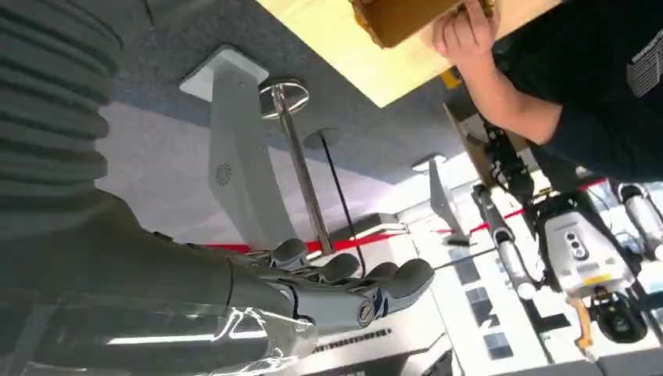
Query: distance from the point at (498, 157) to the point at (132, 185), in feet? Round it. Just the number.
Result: 7
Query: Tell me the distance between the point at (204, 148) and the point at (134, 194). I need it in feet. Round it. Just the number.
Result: 2
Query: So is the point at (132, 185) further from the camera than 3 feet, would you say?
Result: yes
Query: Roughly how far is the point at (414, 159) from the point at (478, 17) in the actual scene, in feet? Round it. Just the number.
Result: 10
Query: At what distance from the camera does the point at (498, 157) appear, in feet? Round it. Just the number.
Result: 6
